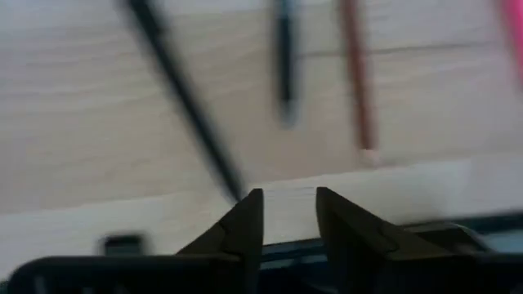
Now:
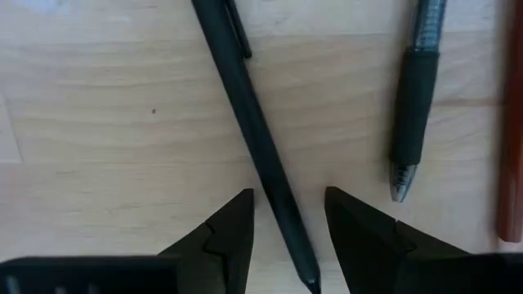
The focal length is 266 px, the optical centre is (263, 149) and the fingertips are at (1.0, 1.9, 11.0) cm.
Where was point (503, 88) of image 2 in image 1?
[346, 43]
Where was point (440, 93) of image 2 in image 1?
[307, 47]
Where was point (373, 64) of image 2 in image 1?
[256, 30]
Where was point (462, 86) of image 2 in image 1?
[320, 42]
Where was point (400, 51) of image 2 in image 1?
[274, 20]
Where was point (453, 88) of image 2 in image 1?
[314, 44]
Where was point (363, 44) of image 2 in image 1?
[248, 17]
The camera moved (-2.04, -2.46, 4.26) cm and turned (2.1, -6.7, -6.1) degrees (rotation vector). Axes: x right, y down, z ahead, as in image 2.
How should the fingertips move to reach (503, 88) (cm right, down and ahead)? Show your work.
In image 1: (346, 43)
Lens distortion: small
Corrected for the turn = (346, 43) rotated by (-2.1, 6.7, 6.1) degrees = (391, 61)
Shift in x = 391 − 503 = -112 px
Pixels from centre = 391 − 263 = 128 px
Depth = (focal length × move right − pixels from centre × move ahead) ÷ shift = (266 × (-2.04) − 128 × 4.26) ÷ (-112) = (-542.64 − 545.28) ÷ (-112) = -1087.92 ÷ (-112) = 9.7 cm
Right of the camera = (x − centre x) × depth ÷ focal length = (503 − 263) × 9.7 ÷ 266 = 8.8 cm
Down from the camera = (y − centre y) × depth ÷ focal length = (88 − 149) × 9.7 ÷ 266 = -2.2 cm
Offset = (right, down, depth) − fingertips = (8.8, -2.2, 9.7) − (1.0, 1.9, 11.0) = (7.8, -4.1, -1.3) cm
If I closed now, would that point be between the fingertips? no
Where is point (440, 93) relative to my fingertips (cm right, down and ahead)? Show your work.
In image 1: (307, 47)
Lens distortion: small
Corrected for the turn = (307, 47) rotated by (-2.1, 6.7, 6.1) degrees = (349, 62)
Shift in x = 349 − 440 = -91 px
Pixels from centre = 349 − 263 = 86 px
Depth = (focal length × move right − pixels from centre × move ahead) ÷ shift = (266 × (-2.04) − 86 × 4.26) ÷ (-91) = (-542.64 − 366.36) ÷ (-91) = -909 ÷ (-91) = 10.0 cm
Right of the camera ≈ 6.8 cm
Down from the camera ≈ -2.1 cm
Offset = (right, down, depth) − fingertips = (6.8, -2.1, 10.0) − (1.0, 1.9, 11.0) = (5.8, -4.0, -1.0) cm
If I closed now, would that point be between the fingertips? no
